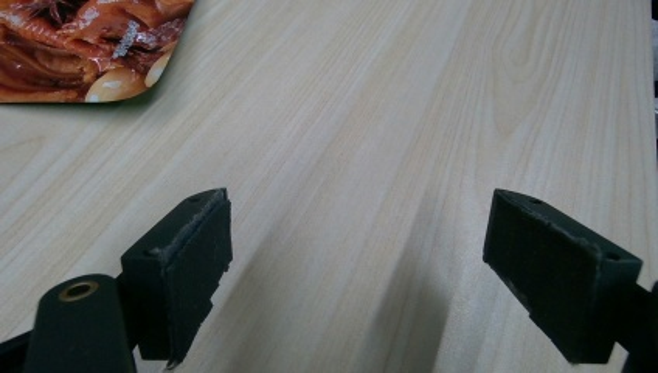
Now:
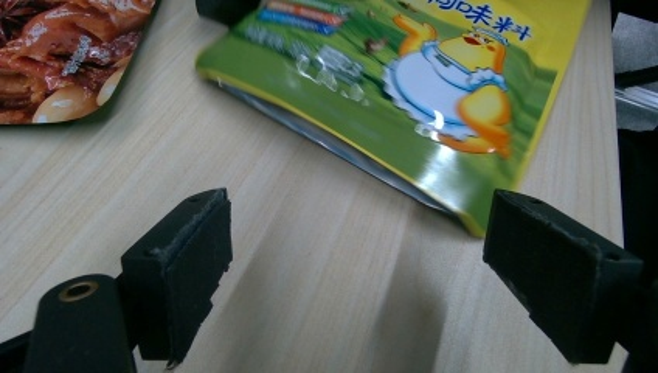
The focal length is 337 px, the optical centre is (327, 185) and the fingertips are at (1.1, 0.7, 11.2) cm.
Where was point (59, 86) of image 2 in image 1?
[110, 68]
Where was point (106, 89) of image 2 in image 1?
[154, 72]
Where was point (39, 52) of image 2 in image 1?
[92, 35]
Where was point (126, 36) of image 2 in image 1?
[171, 23]
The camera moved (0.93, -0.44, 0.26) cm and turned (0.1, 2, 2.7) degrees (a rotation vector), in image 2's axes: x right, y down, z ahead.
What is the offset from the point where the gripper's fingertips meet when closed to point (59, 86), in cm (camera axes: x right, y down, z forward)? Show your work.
Match in image 1: (110, 68)
Lens distortion: small
With the camera's turn undone = (110, 68) rotated by (-0.1, -2, -2.7) degrees = (88, 77)
Shift in x = 88 - 59 = 29 px
Pixels from centre = 88 - 327 = -239 px
Depth = (focal length × move right - pixels from centre × move ahead) / shift = (337 × 0.93 - (-239) × 0.26) / 29 = (313.41 - (-62.14)) / 29 = 375.55 / 29 = 13.0 cm
Right of the camera ≈ -10.5 cm
Down from the camera ≈ -3.9 cm
Offset = (right, down, depth) - fingertips = (-10.5, -3.9, 13.0) - (1.1, 0.7, 11.2) = (-11.6, -4.6, 1.8) cm
Is that point where the fingertips would close? no
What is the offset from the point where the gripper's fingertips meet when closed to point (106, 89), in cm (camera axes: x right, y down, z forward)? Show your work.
Match in image 1: (154, 72)
Lens distortion: small
With the camera's turn undone = (154, 72) rotated by (-0.1, -2, -2.7) degrees = (134, 79)
Shift in x = 134 - 106 = 28 px
Pixels from centre = 134 - 327 = -193 px
Depth = (focal length × move right - pixels from centre × move ahead) / shift = (337 × 0.93 - (-193) × 0.26) / 28 = (313.41 - (-50.18)) / 28 = 363.59 / 28 = 13.0 cm
Right of the camera = (x - centre x) × depth / focal length = (106 - 327) × 13.0 / 337 = -8.5 cm
Down from the camera = (y - centre y) × depth / focal length = (89 - 185) × 13.0 / 337 = -3.7 cm
Offset = (right, down, depth) - fingertips = (-8.5, -3.7, 13.0) - (1.1, 0.7, 11.2) = (-9.6, -4.4, 1.8) cm
Is that point where the fingertips would close? no
